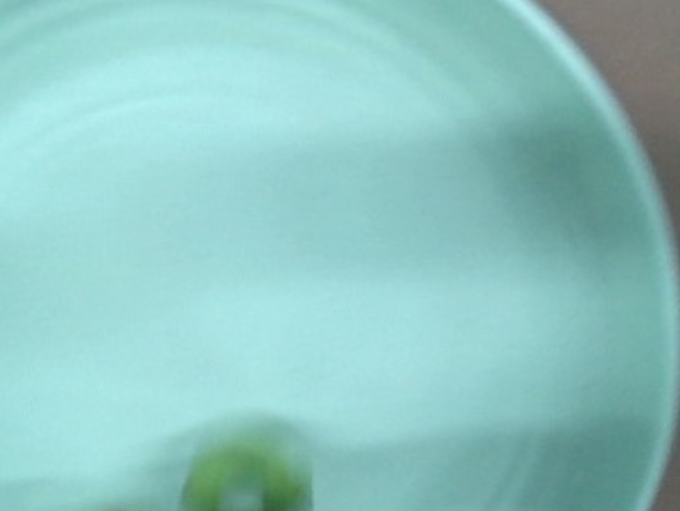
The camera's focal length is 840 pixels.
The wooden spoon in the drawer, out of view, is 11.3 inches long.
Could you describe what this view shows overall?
A pale turquoise round dish or plate fills most of the view, with soft shadows across it and a brownish surface beyond its rim. A blurry green object is cut off at the bottom edge, with a hint of another green thing beside it.
How far off is point 172,176 from the point at 239,501? Tell me briefly.
Around 76 mm, point to point.
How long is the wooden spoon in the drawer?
11.3 inches
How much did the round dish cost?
The photo doesn't show what it cost, so I can't tell.
Can you estimate how far point 258,501 is from point 148,460? Tell me briefly.
About 27 mm apart.
Say the depth of the point at 239,501. Tell me briefly.
Estimated at 192 mm.
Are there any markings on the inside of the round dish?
Yes, faint curved rings can be seen on it, especially near the top.
